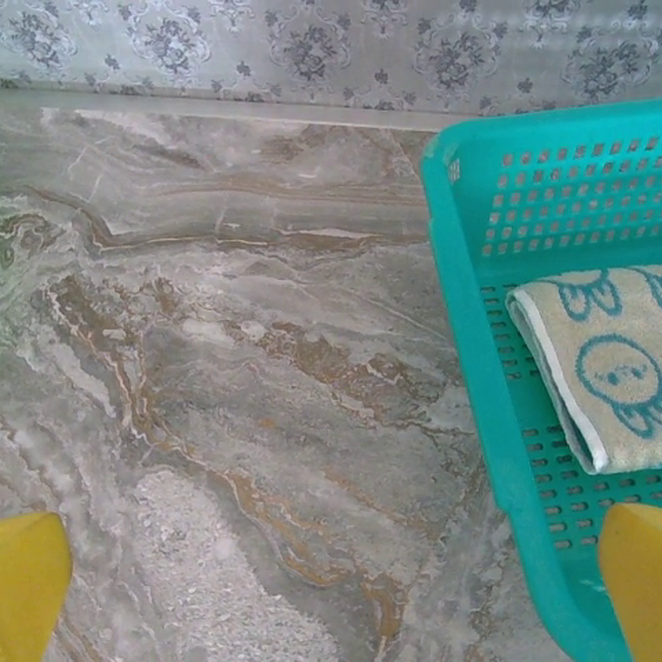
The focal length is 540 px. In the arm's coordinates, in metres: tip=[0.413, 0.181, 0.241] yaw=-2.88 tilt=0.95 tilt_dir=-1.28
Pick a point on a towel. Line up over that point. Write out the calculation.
Towel: at (650, 352)
Where the gripper would land: (352, 597)
Gap right in the picture ≈ 0.177 m
Gap up in the picture ≈ 0.122 m
Picture right, in the arm's axes = (cos(yaw), sin(yaw)) = (cos(-2.88), sin(-2.88)) = (-0.966, -0.259)
Picture up, in the arm's axes = (-sin(yaw), cos(yaw)) = (0.259, -0.966)
Move = gap right * picture right + gap up * picture up = 0.177 * (-0.966, -0.259) + 0.122 * (0.259, -0.966) = (-0.139, -0.164) m
Target = tip + move = (0.413, 0.181) + (-0.139, -0.164) = (0.274, 0.017) m
Distance to move = sqrt((-0.139)^2 + (-0.164)^2) = 0.215 m
Lined up before the move (within 0.02 m)? 0.215 >= 0.02, so no
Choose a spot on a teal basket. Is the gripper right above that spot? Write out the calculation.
Teal basket: at (644, 182)
Where the gripper would land: (352, 597)
Gap right in the picture ≈ 0.186 m
Gap up in the picture ≈ 0.220 m
Picture right, in the arm's axes = (cos(yaw), sin(yaw)) = (cos(-2.88), sin(-2.88)) = (-0.966, -0.259)
Picture up, in the arm's axes = (-sin(yaw), cos(yaw)) = (0.259, -0.966)
Move = gap right * picture right + gap up * picture up = 0.186 * (-0.966, -0.259) + 0.220 * (0.259, -0.966) = (-0.123, -0.261) m
Target = tip + move = (0.413, 0.181) + (-0.123, -0.261) = (0.290, -0.080) m
Distance to move = sqrt((-0.123)^2 + (-0.261)^2) = 0.289 m
Lined up (within 0.02 m)? 0.289 >= 0.02, so no
